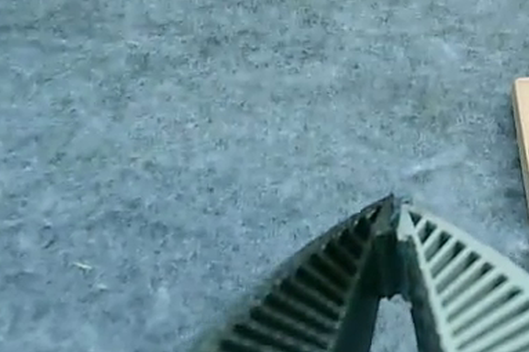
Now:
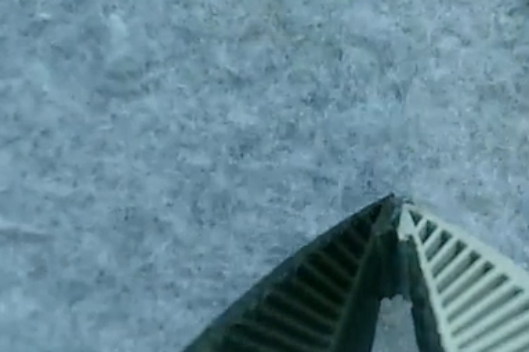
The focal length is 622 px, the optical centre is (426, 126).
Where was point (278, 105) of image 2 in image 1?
out of view
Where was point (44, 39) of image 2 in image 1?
[98, 306]
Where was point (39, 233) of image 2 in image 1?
out of view
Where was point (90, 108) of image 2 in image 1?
out of view
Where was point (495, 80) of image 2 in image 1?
hidden
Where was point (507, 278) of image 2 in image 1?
on the gripper
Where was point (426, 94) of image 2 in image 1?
out of view
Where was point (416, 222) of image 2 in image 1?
on the gripper
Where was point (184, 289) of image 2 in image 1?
out of view
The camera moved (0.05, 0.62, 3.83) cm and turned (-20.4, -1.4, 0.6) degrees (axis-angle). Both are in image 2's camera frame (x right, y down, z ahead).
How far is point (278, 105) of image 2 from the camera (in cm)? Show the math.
Same point in image 1: out of view, so can't triangulate
Depth by eye ≈ 13.5 cm
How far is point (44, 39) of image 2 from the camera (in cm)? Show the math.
Same point in image 1: (98, 306)
Lens distortion: small
Corrected for the turn = (98, 306) rotated by (20.4, 1.4, -0.6) degrees = (130, 82)
Disparity in x = 130 − 44 = 86 px
Pixels from centre = 130 − 426 = -296 px
Depth = (focal length × move right − pixels from centre × move ahead) / disparity = (622 × 0.05 − (-296) × 3.83) / 86 = (31.1 − (-1133.68)) / 86 = 1164.78 / 86 = 13.5 cm
